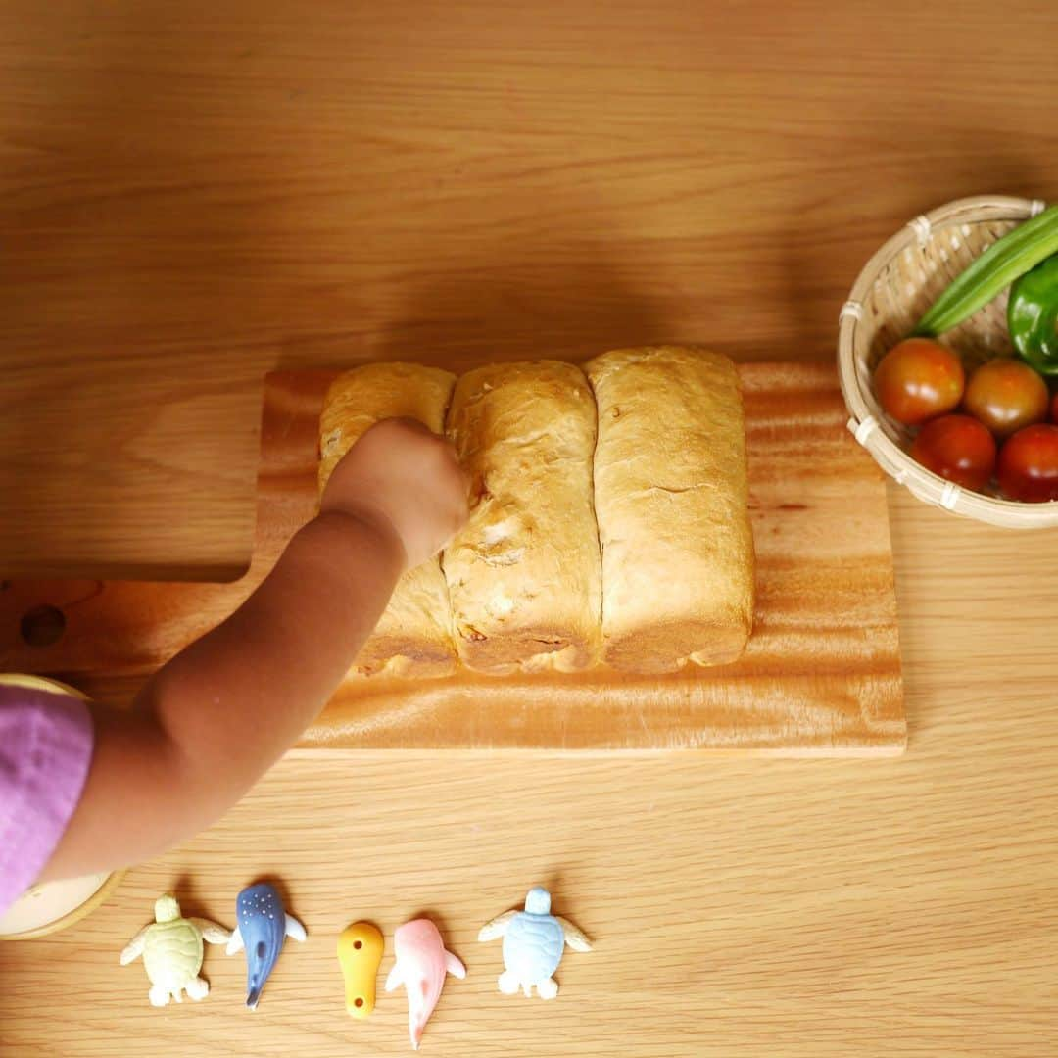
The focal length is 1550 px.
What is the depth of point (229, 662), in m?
0.531
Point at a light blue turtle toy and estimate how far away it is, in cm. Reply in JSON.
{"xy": [533, 944], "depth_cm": 61.8}
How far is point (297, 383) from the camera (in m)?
0.709
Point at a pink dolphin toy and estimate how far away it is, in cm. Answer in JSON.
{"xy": [421, 971], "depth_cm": 61.9}
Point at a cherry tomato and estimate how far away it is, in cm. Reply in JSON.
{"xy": [918, 381], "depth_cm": 66.0}
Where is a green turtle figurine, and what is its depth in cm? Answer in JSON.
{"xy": [173, 952], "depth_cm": 62.1}
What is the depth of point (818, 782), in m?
0.654
